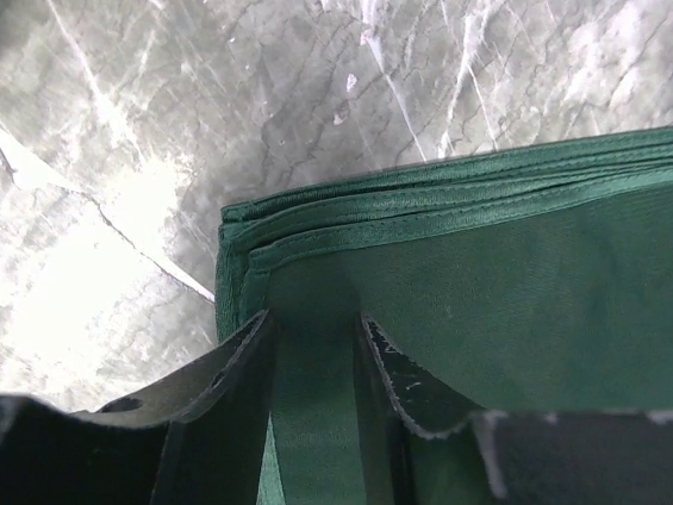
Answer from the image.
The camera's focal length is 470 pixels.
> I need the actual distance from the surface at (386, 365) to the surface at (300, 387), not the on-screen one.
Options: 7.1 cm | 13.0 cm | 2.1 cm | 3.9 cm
7.1 cm
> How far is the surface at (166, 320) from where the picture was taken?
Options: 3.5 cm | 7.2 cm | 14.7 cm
14.7 cm
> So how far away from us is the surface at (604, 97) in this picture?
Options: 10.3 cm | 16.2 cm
16.2 cm
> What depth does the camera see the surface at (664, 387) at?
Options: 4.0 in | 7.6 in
7.6 in
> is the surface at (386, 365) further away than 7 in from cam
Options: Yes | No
No
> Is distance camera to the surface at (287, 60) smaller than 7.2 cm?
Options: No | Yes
No
